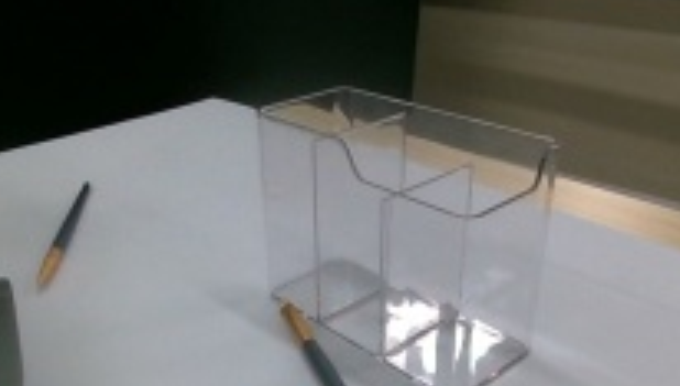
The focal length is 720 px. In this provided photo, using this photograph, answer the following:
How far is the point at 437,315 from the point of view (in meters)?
0.287

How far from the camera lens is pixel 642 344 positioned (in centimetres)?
33.6

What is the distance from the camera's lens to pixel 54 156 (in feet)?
1.940

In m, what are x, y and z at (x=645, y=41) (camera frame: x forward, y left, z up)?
(1.488, -0.605, 0.299)

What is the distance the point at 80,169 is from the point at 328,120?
278 millimetres

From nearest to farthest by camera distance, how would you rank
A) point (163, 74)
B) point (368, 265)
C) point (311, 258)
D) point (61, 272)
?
point (368, 265) < point (311, 258) < point (61, 272) < point (163, 74)

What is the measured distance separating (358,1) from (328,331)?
1131 mm

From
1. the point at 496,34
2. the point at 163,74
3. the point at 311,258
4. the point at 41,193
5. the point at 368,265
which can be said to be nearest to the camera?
the point at 368,265

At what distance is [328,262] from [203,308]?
0.083 meters

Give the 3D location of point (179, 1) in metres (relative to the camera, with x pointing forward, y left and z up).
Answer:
(1.088, 0.240, 0.284)

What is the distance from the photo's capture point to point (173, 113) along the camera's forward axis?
0.696 m

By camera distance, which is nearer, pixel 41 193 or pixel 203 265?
pixel 203 265

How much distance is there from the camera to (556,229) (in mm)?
448

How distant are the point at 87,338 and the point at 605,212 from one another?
14.30 inches

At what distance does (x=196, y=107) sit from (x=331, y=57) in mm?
683

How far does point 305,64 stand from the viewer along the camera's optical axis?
131.8 centimetres

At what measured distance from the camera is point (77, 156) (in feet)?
1.936

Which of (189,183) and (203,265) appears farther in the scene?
(189,183)

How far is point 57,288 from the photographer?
388 mm

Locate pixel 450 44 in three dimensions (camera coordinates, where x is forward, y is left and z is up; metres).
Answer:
(1.813, -0.268, 0.360)

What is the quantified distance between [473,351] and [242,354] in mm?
107

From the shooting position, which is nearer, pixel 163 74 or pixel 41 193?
pixel 41 193

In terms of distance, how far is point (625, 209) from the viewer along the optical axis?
523 mm
